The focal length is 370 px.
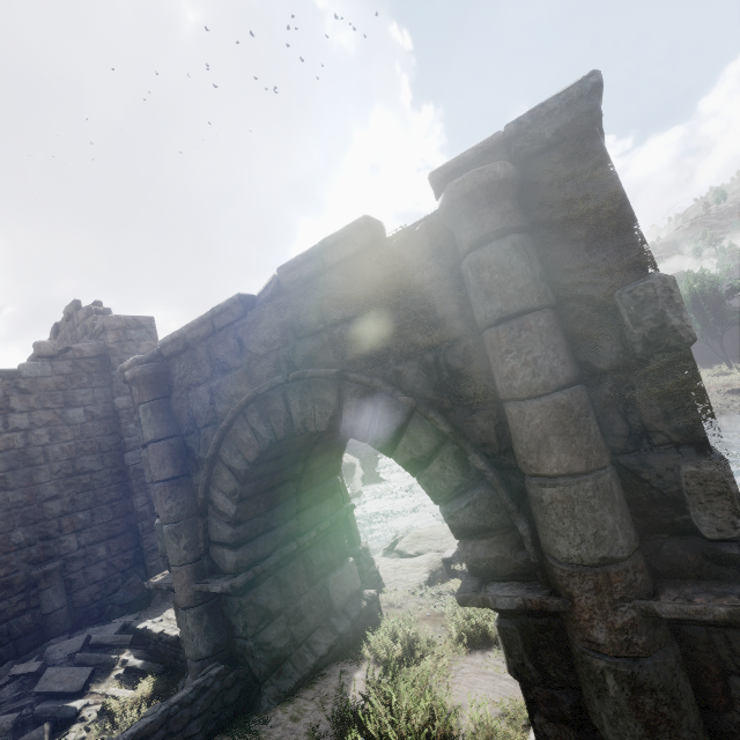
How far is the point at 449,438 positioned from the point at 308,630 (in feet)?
15.8

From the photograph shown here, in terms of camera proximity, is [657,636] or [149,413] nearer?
[657,636]

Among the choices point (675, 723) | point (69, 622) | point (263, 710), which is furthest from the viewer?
point (69, 622)

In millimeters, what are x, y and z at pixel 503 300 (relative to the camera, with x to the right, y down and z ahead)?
(1051, -551, 2912)

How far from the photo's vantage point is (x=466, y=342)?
3.40 meters

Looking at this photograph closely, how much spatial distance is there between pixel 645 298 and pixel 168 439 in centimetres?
623

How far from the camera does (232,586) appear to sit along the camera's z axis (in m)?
5.07

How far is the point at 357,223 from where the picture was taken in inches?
151

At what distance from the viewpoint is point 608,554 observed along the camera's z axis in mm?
2637

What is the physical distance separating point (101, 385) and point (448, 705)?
10145mm

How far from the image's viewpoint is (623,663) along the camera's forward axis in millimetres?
2592

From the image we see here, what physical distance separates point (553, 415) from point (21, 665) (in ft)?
32.0

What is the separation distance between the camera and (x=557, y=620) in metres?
3.14

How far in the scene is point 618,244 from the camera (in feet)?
9.05

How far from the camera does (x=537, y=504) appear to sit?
2939 millimetres

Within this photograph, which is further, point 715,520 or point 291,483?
point 291,483

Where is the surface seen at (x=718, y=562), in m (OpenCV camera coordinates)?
(2.43, 1.34, 2.57)

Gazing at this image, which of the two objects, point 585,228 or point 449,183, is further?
point 449,183

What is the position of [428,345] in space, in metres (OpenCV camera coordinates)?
(0.57, -0.24, 3.60)

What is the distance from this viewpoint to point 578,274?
2.88m

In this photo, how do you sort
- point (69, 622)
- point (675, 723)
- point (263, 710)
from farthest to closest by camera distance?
point (69, 622) > point (263, 710) > point (675, 723)

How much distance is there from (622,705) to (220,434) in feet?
16.1

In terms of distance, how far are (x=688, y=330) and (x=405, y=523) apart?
20297mm
